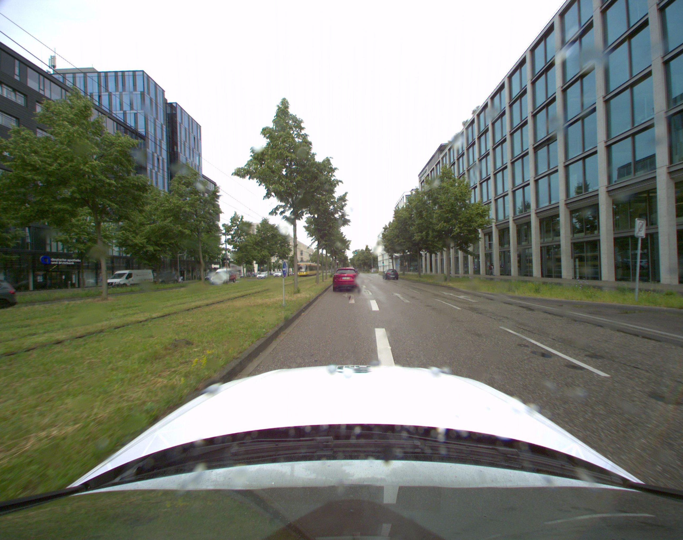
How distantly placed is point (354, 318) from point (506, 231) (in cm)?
3928

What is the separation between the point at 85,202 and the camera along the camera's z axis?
13933mm

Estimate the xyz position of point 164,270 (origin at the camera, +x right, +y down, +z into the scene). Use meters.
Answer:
(-39.75, 0.43, 55.89)

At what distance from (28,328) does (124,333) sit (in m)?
3.86

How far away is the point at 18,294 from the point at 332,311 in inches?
632

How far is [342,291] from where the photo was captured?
57.6 feet

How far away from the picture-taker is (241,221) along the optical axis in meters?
34.0

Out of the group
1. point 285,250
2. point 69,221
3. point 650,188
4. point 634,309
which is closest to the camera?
point 634,309

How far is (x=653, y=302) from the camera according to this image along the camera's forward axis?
30.1ft

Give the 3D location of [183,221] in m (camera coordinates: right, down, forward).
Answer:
(-14.75, -4.14, 23.07)

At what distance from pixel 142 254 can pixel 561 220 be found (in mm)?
46976

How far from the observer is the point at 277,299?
476 inches

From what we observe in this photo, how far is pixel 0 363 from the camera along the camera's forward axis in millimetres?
4292

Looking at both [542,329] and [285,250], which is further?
[285,250]

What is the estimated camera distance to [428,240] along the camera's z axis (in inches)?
1260

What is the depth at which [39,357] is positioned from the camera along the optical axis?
15.3 ft

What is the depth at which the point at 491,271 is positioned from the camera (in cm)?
3439

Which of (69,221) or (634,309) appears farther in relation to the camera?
(69,221)

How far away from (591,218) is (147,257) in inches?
2273

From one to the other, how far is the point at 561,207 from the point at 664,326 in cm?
2284

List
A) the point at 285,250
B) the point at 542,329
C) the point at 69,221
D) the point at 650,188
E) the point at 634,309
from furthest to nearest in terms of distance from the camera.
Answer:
1. the point at 285,250
2. the point at 650,188
3. the point at 69,221
4. the point at 634,309
5. the point at 542,329

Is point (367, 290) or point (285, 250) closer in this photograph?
point (367, 290)

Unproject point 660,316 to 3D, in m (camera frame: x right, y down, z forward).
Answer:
(9.09, 1.36, 7.38)
